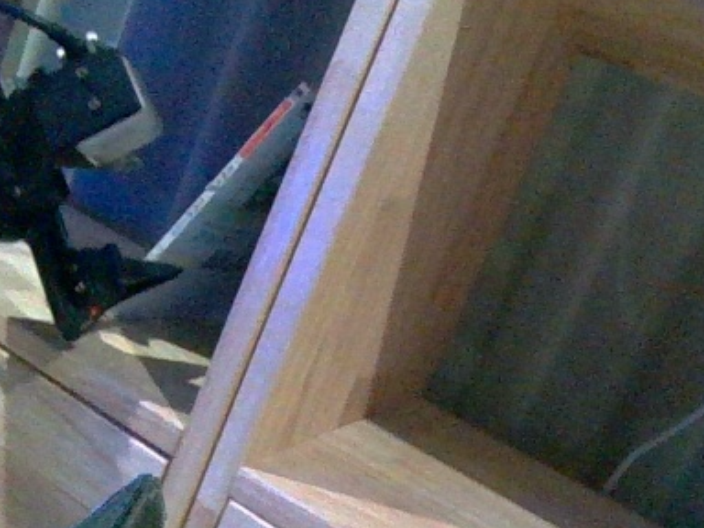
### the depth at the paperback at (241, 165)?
~0.455 metres.

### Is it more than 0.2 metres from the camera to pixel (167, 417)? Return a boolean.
True

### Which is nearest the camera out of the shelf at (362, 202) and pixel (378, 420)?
The shelf at (362, 202).

